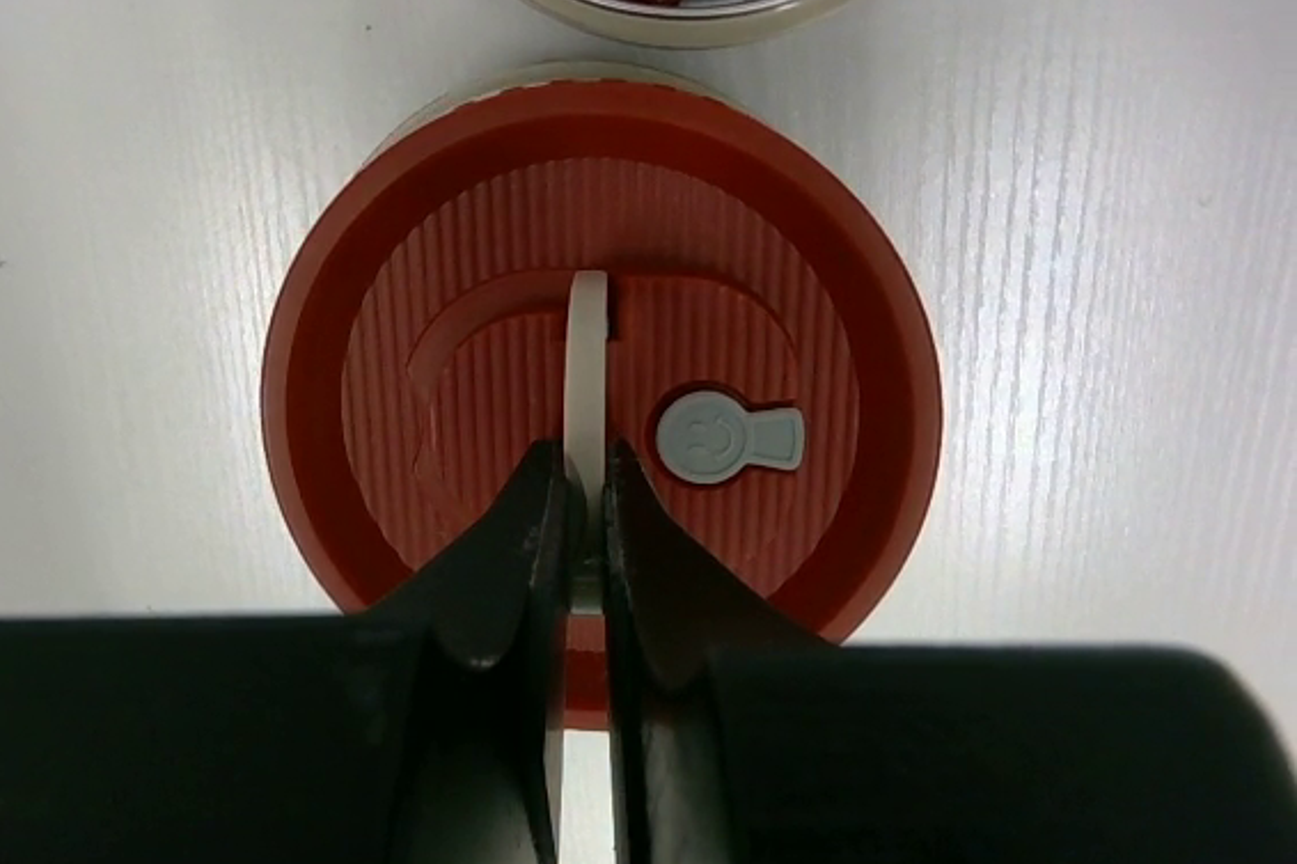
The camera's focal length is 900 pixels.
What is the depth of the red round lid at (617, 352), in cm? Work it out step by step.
True size ≈ 10.8 cm
Opposite edges: (270, 331), (936, 372)
Size in pixels = √((936 − 270)² + (372 − 331)²) = 667 px
Depth = focal length × true size / size in pixels = 900 × 10.8 / 667 = 14.6 cm
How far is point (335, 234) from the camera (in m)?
0.143
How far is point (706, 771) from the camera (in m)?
0.033
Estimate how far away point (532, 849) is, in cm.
7.5
